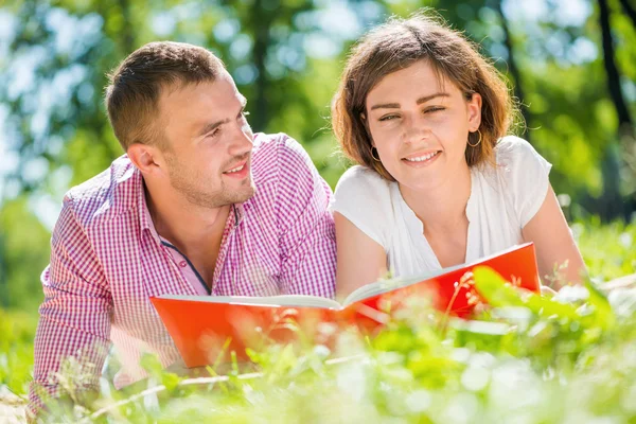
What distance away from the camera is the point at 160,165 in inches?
132

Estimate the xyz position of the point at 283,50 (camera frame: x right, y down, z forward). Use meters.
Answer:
(-0.66, -3.12, 15.15)

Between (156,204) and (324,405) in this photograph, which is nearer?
(324,405)

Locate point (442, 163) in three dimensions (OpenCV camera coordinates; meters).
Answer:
(0.49, -0.19, 3.06)

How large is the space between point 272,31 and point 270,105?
146 centimetres

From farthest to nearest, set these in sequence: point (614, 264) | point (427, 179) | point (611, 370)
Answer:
point (614, 264)
point (427, 179)
point (611, 370)

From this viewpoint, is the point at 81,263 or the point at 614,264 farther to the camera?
the point at 614,264

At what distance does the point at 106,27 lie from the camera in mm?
14977

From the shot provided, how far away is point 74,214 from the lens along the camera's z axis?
3.23 metres

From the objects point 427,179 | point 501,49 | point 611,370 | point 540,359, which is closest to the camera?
point 611,370

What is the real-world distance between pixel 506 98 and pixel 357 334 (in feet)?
6.84

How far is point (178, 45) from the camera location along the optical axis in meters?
3.37

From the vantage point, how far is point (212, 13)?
15250 mm

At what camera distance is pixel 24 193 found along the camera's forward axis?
1513 cm

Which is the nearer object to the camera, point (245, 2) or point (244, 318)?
point (244, 318)

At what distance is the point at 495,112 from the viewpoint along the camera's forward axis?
3.42m

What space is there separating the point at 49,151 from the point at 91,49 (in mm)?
2108

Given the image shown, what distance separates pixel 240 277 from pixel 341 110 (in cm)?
88

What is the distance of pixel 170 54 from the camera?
328cm

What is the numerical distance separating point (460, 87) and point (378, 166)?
53 cm

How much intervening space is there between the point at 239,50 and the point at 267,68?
2.20ft

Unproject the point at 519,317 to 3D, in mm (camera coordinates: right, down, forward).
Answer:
(305, 159, 1185)

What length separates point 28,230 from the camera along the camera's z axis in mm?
27547
